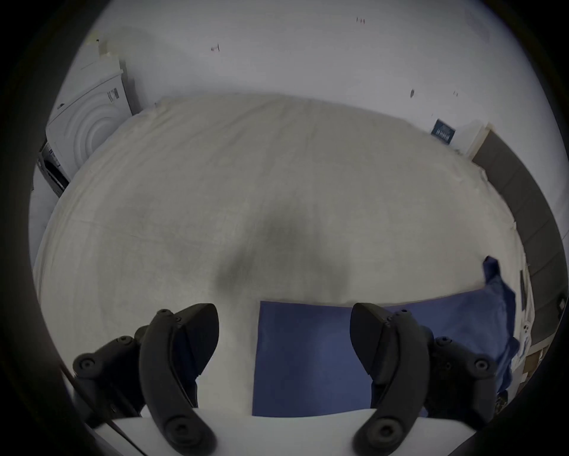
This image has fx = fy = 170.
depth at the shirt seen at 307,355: 13 centimeters.
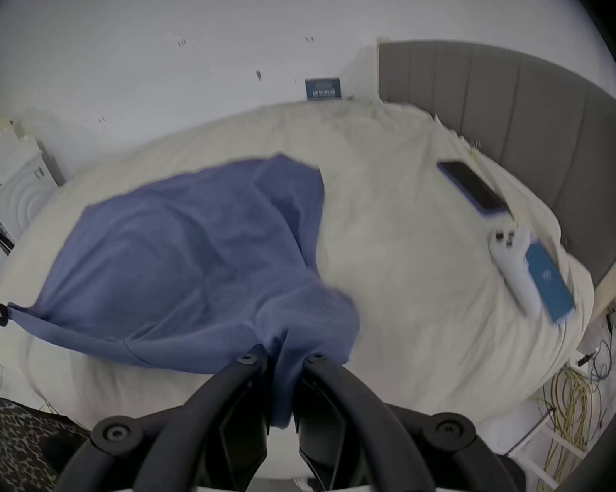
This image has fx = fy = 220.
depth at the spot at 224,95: 88 centimeters.
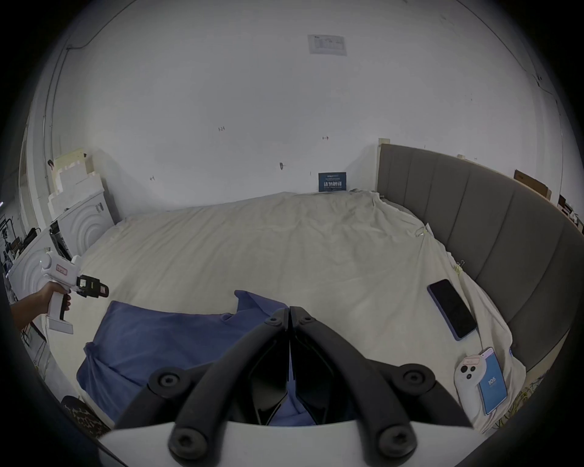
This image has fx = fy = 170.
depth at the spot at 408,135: 85 centimeters.
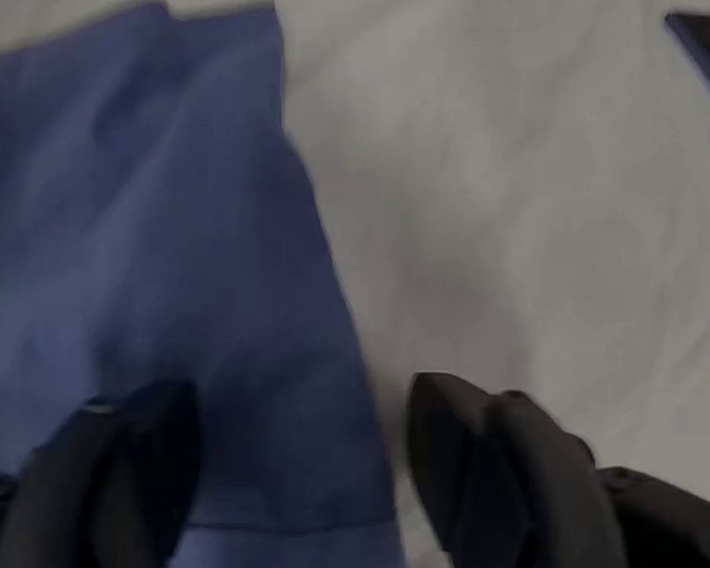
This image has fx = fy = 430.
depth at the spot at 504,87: 14 centimeters.
